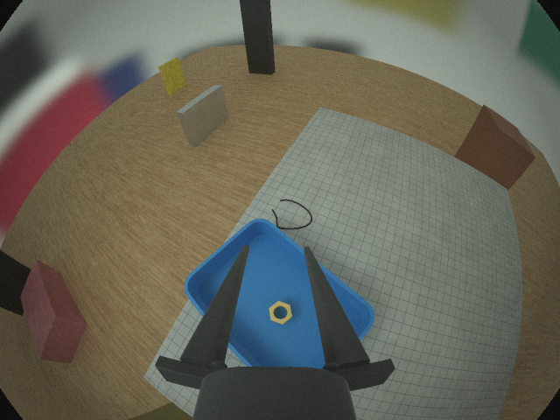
What depth does the camera see the nut at (276, 305) at?
[A] 17 centimeters
[B] 71 centimeters
[C] 8 centimeters
[D] 35 centimeters
[D]

how much deeper in the frame is the spot at (167, 127) than the bin at (267, 286)
[A] 272 centimeters
[B] 78 centimeters
[C] 146 centimeters
[D] 42 centimeters
[C]

What depth does the camera see the spot at (234, 222) at?
[A] 221 centimeters
[B] 118 centimeters
[C] 417 centimeters
[D] 62 centimeters
[B]

